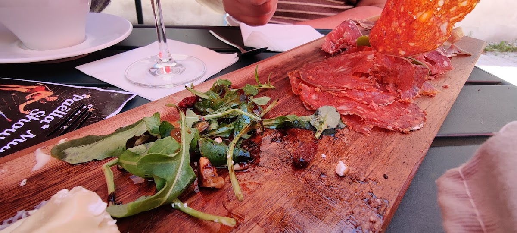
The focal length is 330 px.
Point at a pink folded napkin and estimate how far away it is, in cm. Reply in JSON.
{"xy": [277, 36], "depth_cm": 49.2}
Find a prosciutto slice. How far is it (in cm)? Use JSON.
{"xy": [366, 114], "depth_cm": 30.0}
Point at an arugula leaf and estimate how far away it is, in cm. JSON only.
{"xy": [165, 171], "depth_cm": 21.5}
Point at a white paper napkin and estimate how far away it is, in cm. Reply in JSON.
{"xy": [125, 59], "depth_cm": 40.2}
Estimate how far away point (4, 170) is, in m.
0.23
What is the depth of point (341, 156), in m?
0.26
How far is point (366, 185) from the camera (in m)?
0.24
